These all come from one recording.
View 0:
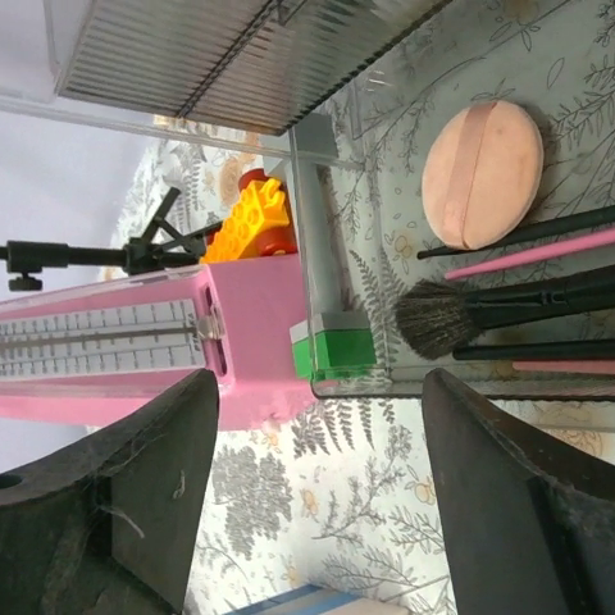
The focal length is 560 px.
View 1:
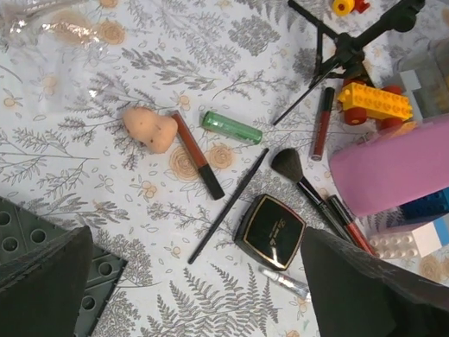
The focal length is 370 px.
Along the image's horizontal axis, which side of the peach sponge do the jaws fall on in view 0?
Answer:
left
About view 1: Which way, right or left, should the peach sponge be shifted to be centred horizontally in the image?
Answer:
right
